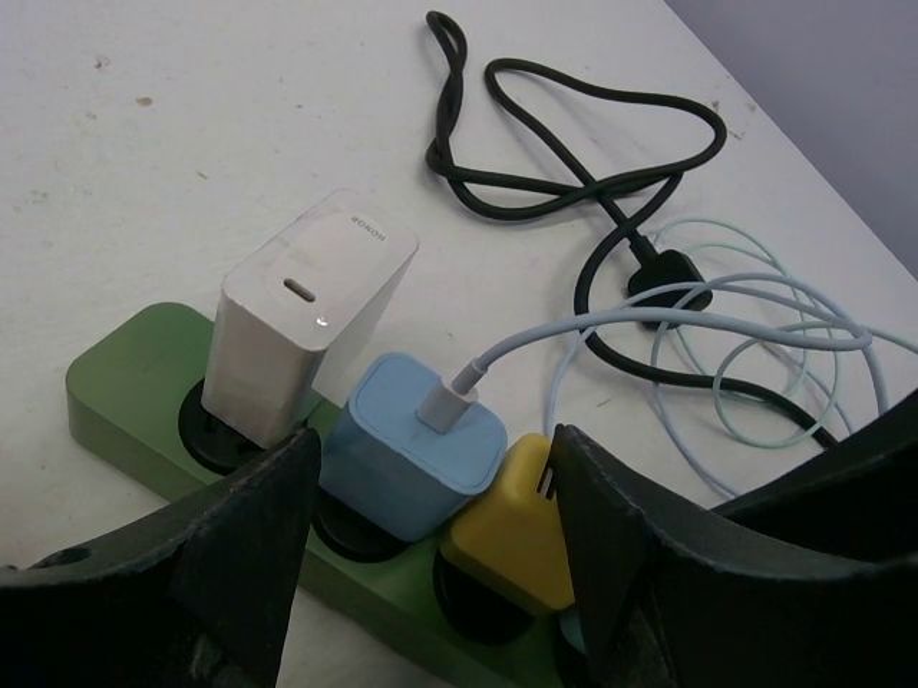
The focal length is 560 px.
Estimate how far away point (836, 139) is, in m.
0.55
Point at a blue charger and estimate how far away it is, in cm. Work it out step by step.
Position in the image: (403, 473)
Edge pixels: (344, 407), (476, 495)
Size in the image = √((476 − 344)² + (495 − 407)²) = 159 px
Physical size ≈ 3.9 cm
Depth = focal length × physical size ÷ size in the image = 560 × 3.9 ÷ 159 = 13.7 cm
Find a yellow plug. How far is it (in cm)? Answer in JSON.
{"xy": [505, 541], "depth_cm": 14.6}
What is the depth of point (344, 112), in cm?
29.9
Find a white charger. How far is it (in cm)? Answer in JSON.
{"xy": [304, 301], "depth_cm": 13.4}
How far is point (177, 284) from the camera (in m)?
0.21
